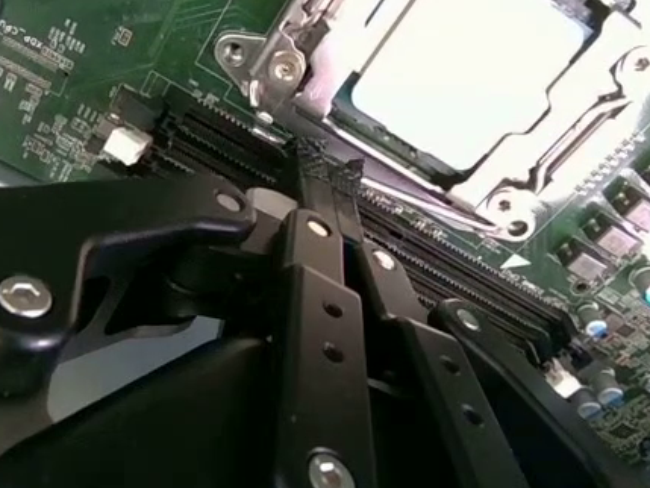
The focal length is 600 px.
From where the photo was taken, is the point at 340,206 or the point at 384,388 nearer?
the point at 384,388

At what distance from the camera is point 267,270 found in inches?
4.36

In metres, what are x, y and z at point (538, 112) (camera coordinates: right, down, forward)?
(0.052, -0.032, 0.152)

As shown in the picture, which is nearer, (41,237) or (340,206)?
(41,237)

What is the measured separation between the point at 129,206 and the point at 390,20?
0.251 ft

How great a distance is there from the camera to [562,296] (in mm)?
193

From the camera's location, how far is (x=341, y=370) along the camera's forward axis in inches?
3.17

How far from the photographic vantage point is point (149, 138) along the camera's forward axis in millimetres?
144

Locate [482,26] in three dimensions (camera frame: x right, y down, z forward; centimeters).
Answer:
(3.5, -4.9, 13.7)

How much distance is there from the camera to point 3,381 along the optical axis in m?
0.067

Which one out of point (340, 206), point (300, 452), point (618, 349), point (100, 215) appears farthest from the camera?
point (618, 349)

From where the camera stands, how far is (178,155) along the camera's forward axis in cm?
15.5

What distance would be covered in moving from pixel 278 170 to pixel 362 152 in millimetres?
24

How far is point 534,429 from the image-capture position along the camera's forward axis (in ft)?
0.333

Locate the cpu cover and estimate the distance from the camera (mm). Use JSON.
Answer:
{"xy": [294, 26], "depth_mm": 139}

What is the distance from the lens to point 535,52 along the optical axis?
0.464 feet

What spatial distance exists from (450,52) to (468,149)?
0.086ft

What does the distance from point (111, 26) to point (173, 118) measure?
2.8 cm
